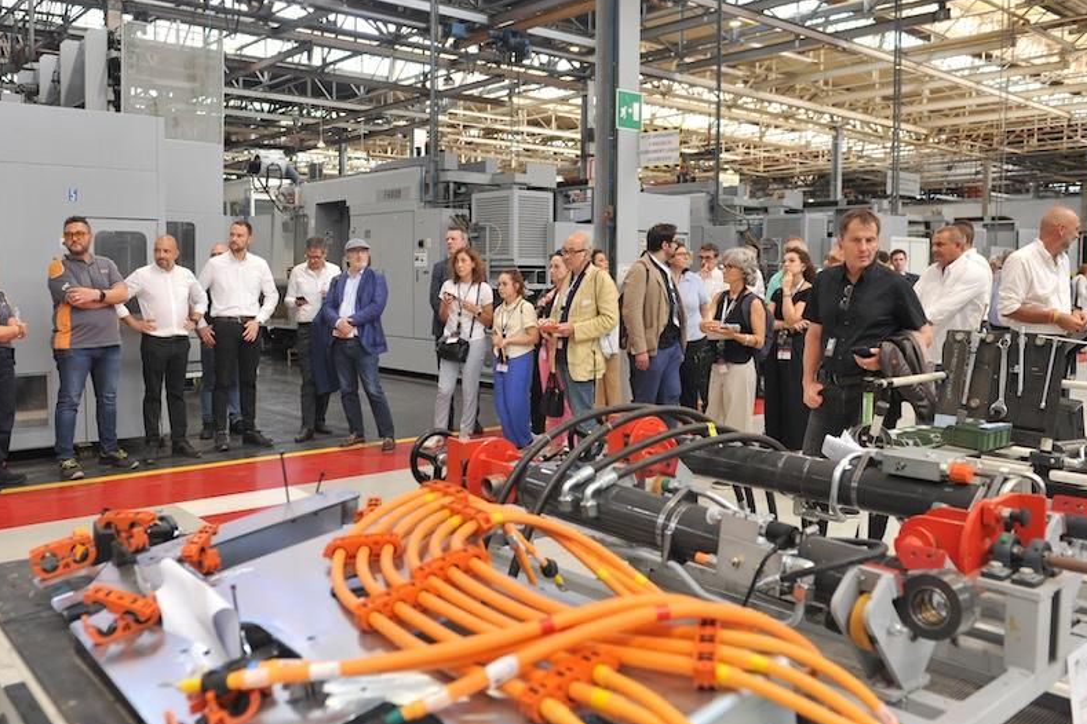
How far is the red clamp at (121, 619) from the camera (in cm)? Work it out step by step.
Edge pixels: (80, 620), (161, 619)
Actual span ≈ 11.4 cm
Apparent span = √((161 - 80)² + (620 - 619)²) = 81 px
Focal length ≈ 870 px
Depth = focal length × actual span / apparent span = 870 × 11.4 / 81 = 122.4 cm
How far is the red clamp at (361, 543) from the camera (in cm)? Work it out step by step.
Edge pixels: (325, 547), (400, 541)
Actual span ≈ 11.7 cm
Apparent span = √((400 - 325)² + (547 - 541)²) = 75 px
Depth = focal length × actual span / apparent span = 870 × 11.7 / 75 = 135.7 cm
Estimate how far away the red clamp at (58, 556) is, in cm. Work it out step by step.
Edge pixels: (31, 570), (95, 544)
Actual span ≈ 12.3 cm
Apparent span = √((95 - 31)² + (570 - 544)²) = 69 px
Depth = focal length × actual span / apparent span = 870 × 12.3 / 69 = 155.1 cm
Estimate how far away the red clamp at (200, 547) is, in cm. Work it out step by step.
Edge pixels: (204, 524), (204, 575)
Actual span ≈ 8.3 cm
Apparent span = 575 - 524 = 51 px
Depth = focal length × actual span / apparent span = 870 × 8.3 / 51 = 141.6 cm
